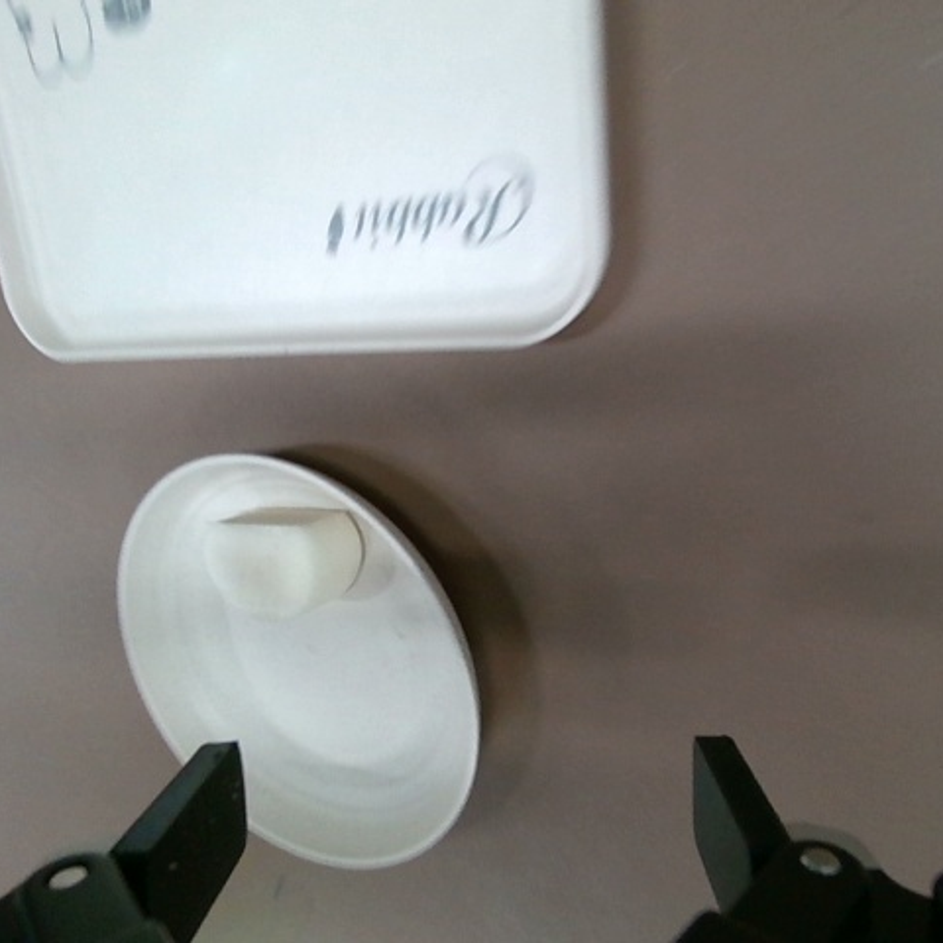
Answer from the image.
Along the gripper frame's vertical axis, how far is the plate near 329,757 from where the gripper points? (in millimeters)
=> down: 102 mm
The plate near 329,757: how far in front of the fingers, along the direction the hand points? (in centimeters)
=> 20 cm
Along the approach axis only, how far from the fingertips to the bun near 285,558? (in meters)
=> 0.14 m
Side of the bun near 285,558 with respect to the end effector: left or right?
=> left
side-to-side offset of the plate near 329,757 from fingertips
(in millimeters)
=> left: 81 mm
